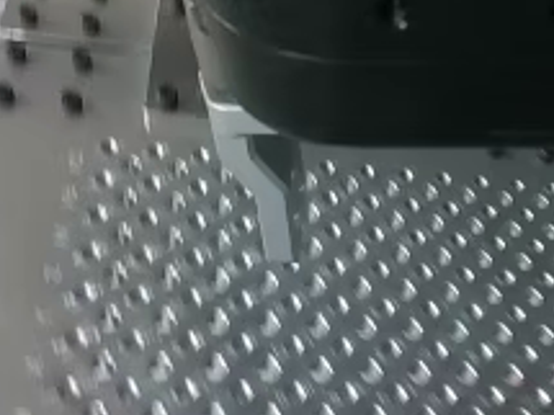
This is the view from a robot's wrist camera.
The spot at (230, 328) appears at a camera distance of 0.314 m.
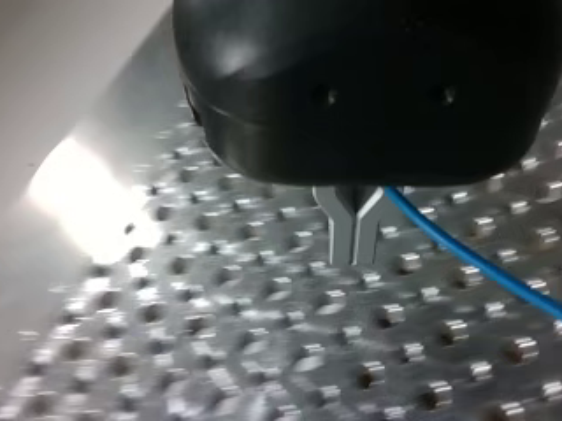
The spot at (150, 92) appears at a camera distance of 0.270 m.
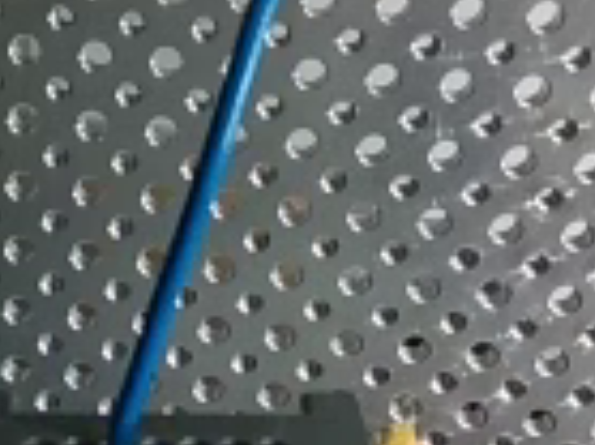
The spot at (443, 151) appears at a camera distance of 0.370 m.
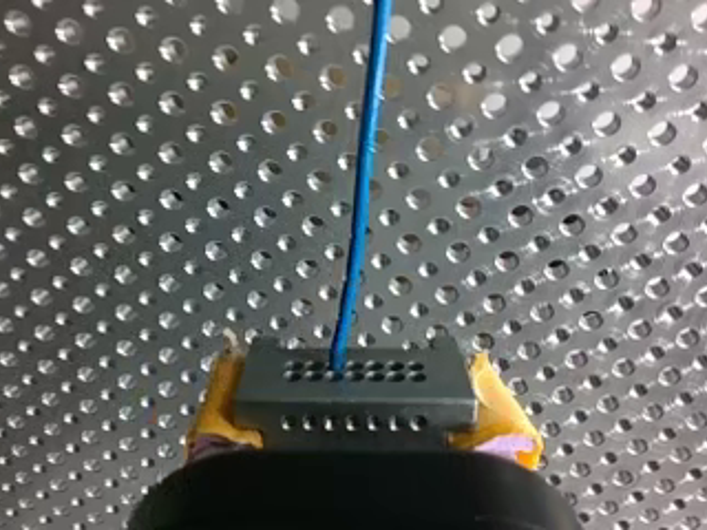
The spot at (113, 418) appears at a camera distance of 0.334 m.
